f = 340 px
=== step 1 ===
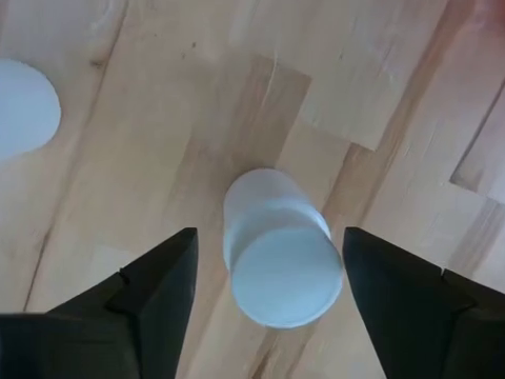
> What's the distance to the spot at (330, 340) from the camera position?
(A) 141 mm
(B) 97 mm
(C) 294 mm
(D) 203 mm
(D)
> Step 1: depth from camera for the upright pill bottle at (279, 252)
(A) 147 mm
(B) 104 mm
(B)
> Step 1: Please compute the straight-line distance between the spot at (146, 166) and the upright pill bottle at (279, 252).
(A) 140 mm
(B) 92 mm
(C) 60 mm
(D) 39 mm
(B)
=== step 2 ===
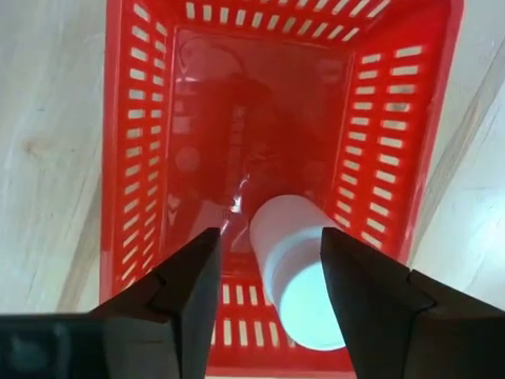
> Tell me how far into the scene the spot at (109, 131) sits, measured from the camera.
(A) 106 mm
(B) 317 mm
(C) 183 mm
(A)
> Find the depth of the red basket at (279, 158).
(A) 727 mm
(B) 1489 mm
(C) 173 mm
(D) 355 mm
(C)
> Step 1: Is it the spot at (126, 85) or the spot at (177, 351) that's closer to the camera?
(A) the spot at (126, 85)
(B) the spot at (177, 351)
(B)
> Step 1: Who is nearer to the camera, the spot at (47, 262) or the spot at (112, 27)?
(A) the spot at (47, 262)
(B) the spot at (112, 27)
(B)
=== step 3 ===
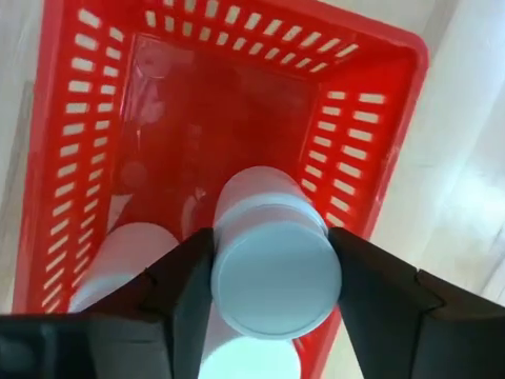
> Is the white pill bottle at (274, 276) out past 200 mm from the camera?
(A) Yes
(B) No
(B)
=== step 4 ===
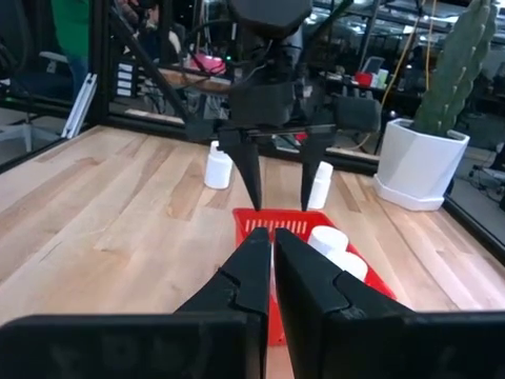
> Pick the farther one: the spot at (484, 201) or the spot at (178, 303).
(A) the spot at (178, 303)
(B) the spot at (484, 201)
(B)
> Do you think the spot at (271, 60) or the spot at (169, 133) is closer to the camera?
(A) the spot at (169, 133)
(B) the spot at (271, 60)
(B)
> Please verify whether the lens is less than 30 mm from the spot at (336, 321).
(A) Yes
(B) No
(B)
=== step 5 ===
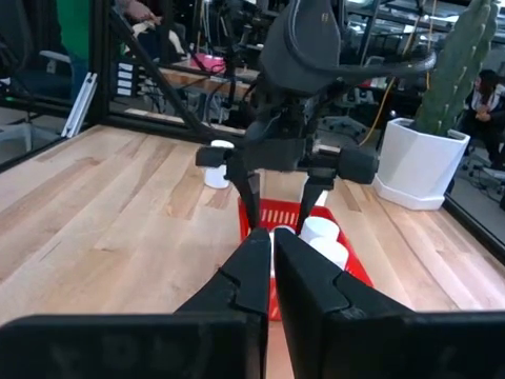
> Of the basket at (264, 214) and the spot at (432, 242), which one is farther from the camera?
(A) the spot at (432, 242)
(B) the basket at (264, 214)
(A)
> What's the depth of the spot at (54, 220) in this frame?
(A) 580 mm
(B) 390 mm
(B)
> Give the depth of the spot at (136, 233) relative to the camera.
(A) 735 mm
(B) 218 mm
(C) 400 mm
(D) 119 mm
(C)
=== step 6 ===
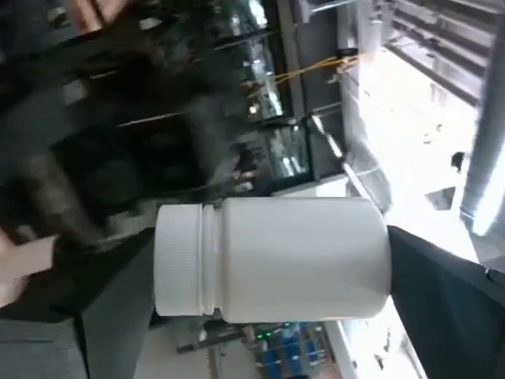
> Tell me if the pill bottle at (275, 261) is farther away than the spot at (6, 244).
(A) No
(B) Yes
(A)
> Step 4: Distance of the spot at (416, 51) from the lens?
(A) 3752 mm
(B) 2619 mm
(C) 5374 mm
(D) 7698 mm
(A)
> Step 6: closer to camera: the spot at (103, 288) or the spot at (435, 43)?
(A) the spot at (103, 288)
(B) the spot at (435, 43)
(A)
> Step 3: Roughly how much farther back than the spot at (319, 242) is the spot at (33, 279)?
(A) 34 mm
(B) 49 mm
(A)
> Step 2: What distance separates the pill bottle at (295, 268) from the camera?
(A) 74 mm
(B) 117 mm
(B)
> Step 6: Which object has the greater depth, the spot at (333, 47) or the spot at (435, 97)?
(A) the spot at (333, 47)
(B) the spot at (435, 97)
(A)
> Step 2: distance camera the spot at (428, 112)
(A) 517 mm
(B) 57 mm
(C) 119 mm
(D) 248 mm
(C)
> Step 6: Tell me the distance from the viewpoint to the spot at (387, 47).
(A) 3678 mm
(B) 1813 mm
(A)
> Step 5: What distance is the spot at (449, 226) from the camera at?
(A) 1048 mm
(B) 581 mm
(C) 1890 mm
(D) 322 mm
(B)
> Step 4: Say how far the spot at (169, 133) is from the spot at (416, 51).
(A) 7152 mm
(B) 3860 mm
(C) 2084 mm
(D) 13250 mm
(B)
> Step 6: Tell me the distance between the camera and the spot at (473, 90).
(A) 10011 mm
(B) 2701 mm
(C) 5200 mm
(B)
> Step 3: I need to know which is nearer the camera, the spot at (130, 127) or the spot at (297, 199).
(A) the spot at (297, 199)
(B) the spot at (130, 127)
(A)
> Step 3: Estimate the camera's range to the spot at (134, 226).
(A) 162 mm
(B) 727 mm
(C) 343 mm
(A)
